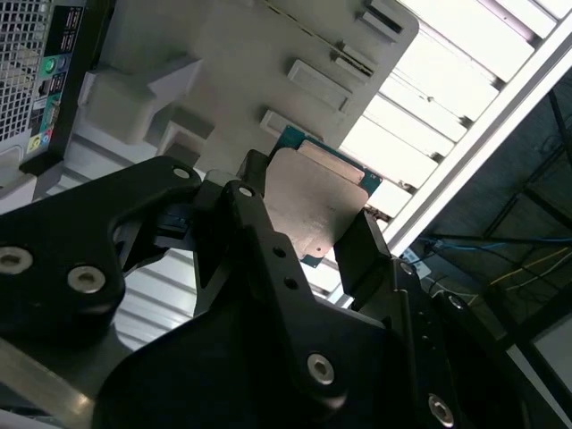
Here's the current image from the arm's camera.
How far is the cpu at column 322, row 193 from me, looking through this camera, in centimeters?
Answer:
approx. 14.0cm
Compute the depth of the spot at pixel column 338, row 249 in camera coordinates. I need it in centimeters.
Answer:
approx. 15.0cm
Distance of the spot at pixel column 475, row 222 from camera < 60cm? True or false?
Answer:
false
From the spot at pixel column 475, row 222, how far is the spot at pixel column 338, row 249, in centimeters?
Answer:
approx. 133.9cm
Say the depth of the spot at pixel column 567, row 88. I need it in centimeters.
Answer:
approx. 107.2cm
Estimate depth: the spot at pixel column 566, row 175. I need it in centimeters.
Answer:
approx. 121.0cm
